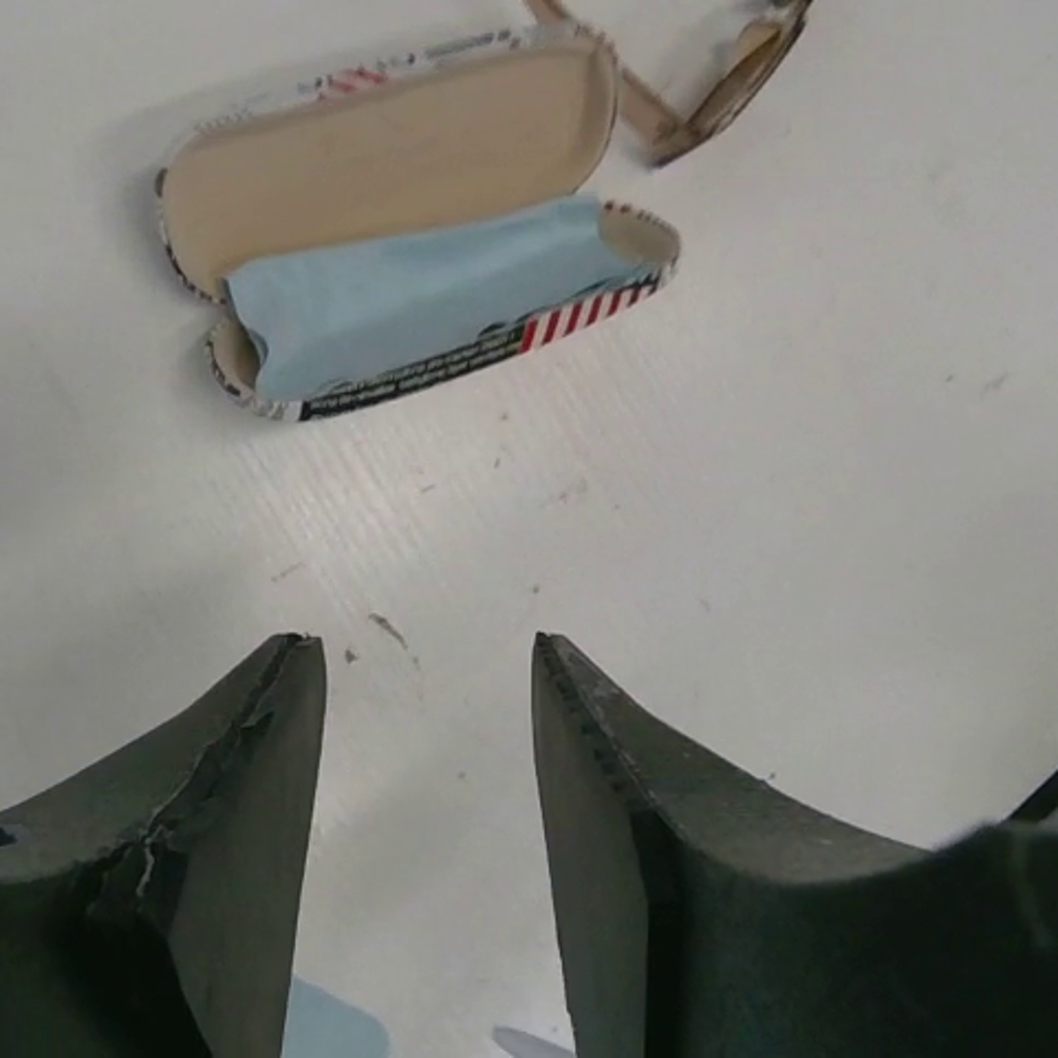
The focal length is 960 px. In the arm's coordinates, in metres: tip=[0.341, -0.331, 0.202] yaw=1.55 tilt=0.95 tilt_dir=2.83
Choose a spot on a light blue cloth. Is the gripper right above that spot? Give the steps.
Light blue cloth: pixel (364, 307)
Going straight down, the gripper lands at: (230, 599)
Gap right in the image: about 0.035 m
Gap up in the image: about 0.092 m
Image right, in the arm's axes = (cos(yaw), sin(yaw)) = (cos(1.55), sin(1.55)) = (0.021, 1.000)
Image up, in the arm's axes = (-sin(yaw), cos(yaw)) = (-1.000, 0.021)
Move = gap right * image right + gap up * image up = 0.035 * (0.021, 1.000) + 0.092 * (-1.000, 0.021) = (-0.091, 0.037) m
Target = tip + move = (0.341, -0.331) + (-0.091, 0.037) = (0.250, -0.294) m
Distance to move = sqrt((-0.091)^2 + 0.037^2) = 0.098 m
Lined up (within 0.02 m)? 0.098 >= 0.02, so no
